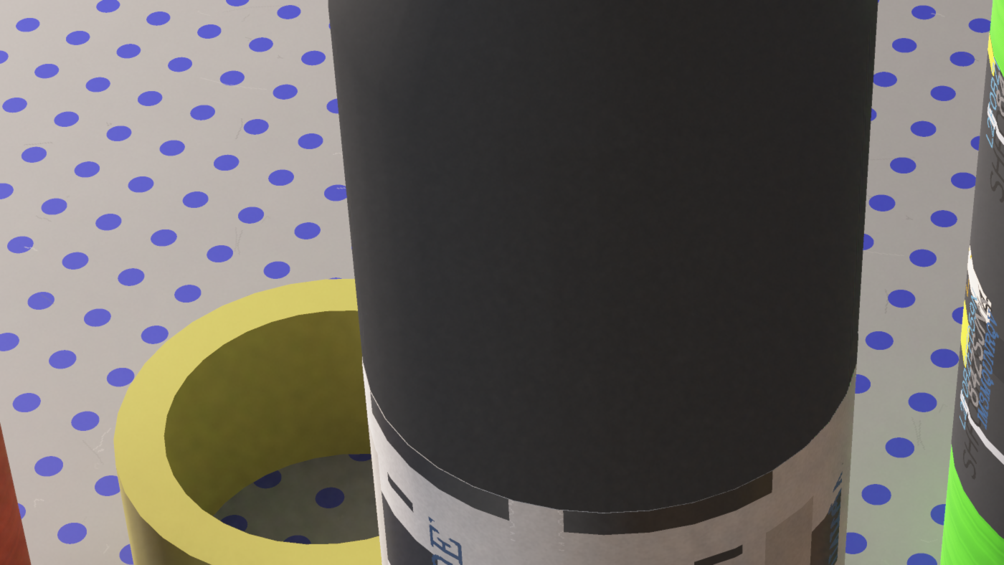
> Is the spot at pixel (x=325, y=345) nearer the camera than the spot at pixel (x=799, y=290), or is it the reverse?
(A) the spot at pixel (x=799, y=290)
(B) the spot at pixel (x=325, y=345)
A
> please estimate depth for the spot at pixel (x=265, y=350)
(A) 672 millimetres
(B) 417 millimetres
A
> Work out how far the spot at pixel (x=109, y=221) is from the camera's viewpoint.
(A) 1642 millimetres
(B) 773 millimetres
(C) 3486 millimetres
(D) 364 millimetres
B
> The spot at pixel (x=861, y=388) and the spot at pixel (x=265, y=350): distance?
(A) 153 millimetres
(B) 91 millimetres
A
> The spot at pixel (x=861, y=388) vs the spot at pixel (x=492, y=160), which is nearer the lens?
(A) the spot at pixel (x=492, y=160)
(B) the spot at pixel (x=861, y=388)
A
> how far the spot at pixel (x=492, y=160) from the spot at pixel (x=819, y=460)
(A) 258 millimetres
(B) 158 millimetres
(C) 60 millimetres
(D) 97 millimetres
D
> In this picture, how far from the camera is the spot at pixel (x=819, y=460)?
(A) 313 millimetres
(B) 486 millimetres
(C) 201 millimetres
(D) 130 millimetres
B
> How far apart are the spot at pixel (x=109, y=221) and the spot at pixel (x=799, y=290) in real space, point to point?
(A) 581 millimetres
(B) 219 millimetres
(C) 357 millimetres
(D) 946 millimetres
C
